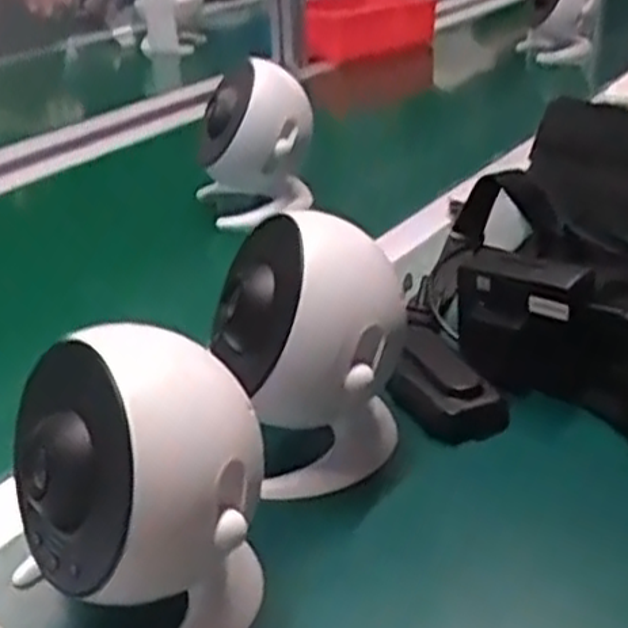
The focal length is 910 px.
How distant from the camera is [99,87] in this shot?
1854 mm

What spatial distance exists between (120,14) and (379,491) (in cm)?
158.9

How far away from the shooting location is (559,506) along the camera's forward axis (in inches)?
19.39

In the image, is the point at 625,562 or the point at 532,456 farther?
the point at 532,456

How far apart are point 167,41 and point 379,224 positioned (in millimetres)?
463

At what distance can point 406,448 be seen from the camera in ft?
1.744

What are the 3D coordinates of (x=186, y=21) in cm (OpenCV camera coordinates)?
(-20.4, -46.7, 148.6)

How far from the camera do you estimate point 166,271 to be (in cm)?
97.2

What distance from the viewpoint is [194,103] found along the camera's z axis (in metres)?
0.895

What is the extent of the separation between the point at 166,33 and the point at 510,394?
1.124 m

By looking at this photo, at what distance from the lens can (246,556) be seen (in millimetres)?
439

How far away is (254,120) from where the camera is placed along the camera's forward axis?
0.810 metres

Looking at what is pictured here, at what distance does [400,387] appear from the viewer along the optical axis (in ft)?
1.846

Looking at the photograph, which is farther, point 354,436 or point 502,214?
point 502,214

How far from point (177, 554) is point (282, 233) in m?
0.181

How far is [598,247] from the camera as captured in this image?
60.1 cm

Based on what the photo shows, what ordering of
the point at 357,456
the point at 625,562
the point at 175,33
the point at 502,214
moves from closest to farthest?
1. the point at 625,562
2. the point at 357,456
3. the point at 502,214
4. the point at 175,33

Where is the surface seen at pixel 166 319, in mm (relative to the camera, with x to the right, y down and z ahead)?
(-161, 6, 994)

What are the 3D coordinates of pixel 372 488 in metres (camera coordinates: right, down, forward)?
(0.032, 0.097, 0.504)

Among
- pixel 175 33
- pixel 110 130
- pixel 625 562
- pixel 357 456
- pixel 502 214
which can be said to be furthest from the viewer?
pixel 175 33

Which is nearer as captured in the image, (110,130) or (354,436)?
(354,436)

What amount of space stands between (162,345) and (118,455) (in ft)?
0.172

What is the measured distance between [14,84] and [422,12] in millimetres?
675
